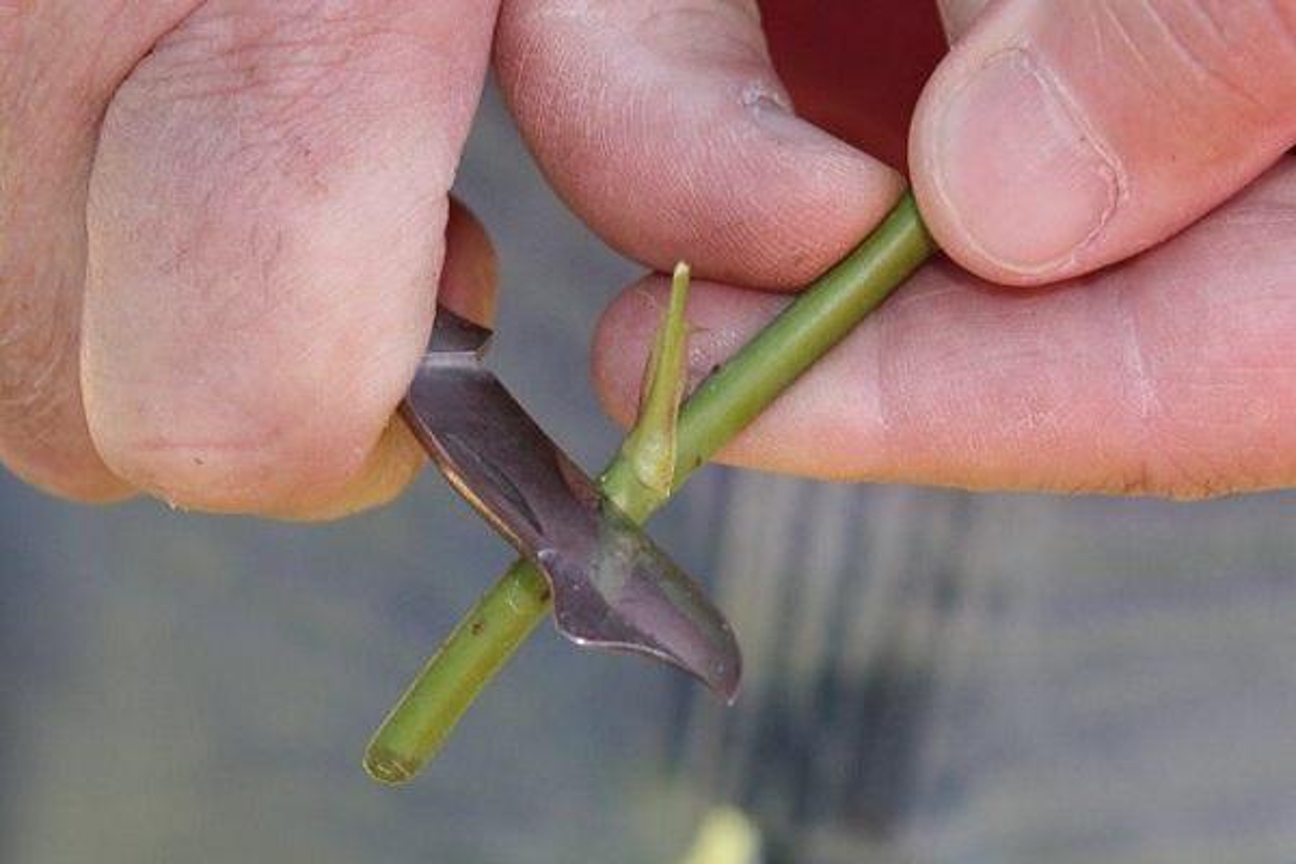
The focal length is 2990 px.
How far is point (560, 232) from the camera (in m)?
0.334
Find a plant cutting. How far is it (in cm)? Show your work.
Pixel: (651, 469)
Endpoints: (366, 767), (910, 197)
Span in the image = sqrt((910 - 366)**2 + (767 - 197)**2) = 788 px
Actual span ~ 6.2 cm
Distance = focal length * actual span / span in the image = 2990 * 6.2 / 788 = 23.5 cm
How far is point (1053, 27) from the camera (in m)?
0.238
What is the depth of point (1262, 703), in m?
0.326
